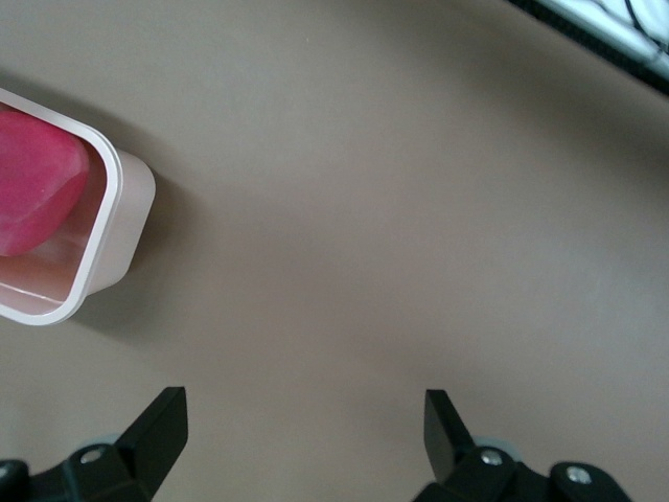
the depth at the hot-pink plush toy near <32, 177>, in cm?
Relative to the camera, the hot-pink plush toy near <32, 177> sits at a depth of 46.8 cm.
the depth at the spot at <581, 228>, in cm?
Relative to the camera, the spot at <581, 228> sits at a depth of 55.7 cm.
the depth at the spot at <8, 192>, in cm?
Relative to the camera, the spot at <8, 192> sits at a depth of 46.1 cm.
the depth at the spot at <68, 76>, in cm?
Relative to the camera, the spot at <68, 76> sits at a depth of 56.8 cm.
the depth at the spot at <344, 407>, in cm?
Relative to the camera, the spot at <344, 407> sits at a depth of 59.3 cm.
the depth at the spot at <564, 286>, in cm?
Relative to the camera, the spot at <564, 286> sits at a depth of 56.5 cm.
